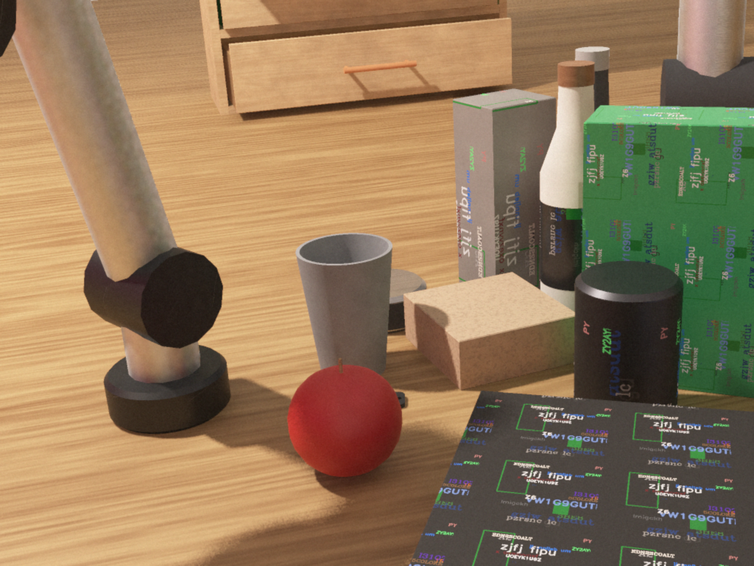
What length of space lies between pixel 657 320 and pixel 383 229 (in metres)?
0.554

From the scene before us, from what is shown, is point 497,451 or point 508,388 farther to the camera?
point 508,388

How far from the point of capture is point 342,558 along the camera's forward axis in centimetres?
59.7

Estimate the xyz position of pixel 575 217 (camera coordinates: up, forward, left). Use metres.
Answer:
(0.056, 0.839, -0.168)

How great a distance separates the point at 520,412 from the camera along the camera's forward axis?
0.639m

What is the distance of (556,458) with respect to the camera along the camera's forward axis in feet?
1.920

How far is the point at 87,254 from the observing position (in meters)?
1.168

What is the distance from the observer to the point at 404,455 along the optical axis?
0.703 meters

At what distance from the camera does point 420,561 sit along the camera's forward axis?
1.646 ft

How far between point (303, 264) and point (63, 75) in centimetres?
23.2

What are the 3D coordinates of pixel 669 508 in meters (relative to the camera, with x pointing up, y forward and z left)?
(-0.120, 0.531, -0.157)

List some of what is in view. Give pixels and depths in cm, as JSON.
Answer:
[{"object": "cup", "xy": [347, 297], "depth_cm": 77.7}, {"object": "box", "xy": [490, 329], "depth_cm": 79.0}]

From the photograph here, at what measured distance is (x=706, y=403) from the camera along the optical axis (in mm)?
745

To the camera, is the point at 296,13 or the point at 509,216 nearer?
the point at 509,216

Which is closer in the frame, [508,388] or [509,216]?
[508,388]

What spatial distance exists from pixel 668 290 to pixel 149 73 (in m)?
2.027

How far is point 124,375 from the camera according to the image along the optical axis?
2.535 feet

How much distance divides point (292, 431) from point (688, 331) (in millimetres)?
310
